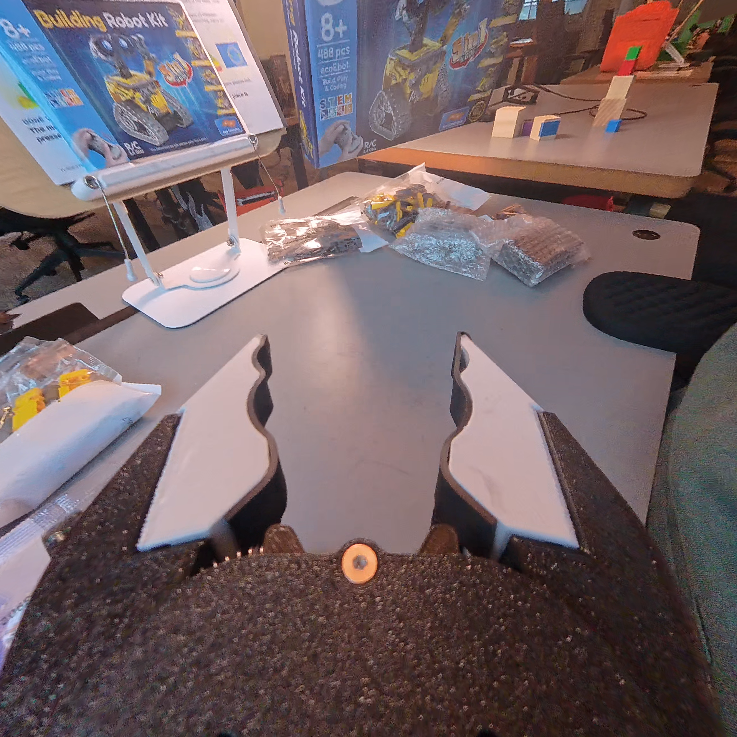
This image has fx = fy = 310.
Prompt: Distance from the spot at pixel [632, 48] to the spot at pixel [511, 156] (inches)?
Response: approximately 15.3 in

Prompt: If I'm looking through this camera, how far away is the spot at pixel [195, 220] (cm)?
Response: approximately 210.5 cm

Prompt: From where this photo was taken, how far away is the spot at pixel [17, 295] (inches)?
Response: approximately 69.5 in

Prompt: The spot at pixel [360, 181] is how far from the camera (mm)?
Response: approximately 774 mm

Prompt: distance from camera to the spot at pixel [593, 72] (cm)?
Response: approximately 223.4 cm

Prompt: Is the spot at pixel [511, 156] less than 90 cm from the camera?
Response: yes

